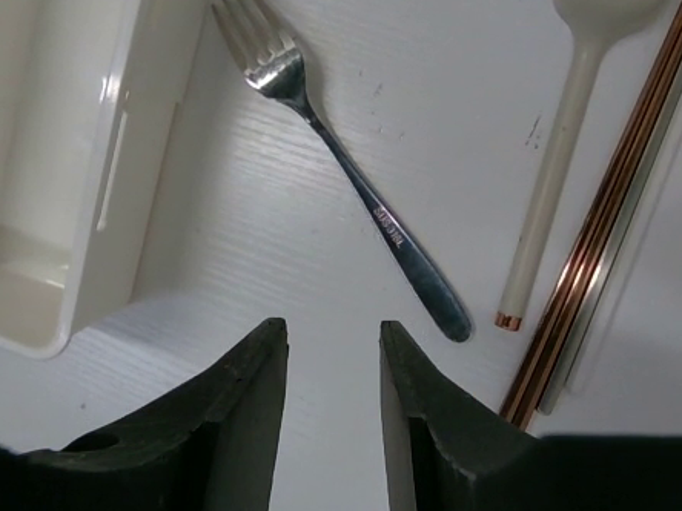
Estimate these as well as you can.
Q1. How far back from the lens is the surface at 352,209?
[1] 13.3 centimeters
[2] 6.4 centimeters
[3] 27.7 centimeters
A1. 3

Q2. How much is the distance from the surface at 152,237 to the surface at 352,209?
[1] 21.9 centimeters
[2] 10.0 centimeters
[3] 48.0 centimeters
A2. 2

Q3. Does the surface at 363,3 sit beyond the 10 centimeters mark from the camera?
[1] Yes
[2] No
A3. 1

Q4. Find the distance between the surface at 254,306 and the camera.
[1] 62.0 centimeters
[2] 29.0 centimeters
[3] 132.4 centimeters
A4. 2

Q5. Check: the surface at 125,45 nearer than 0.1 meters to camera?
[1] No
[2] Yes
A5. 1

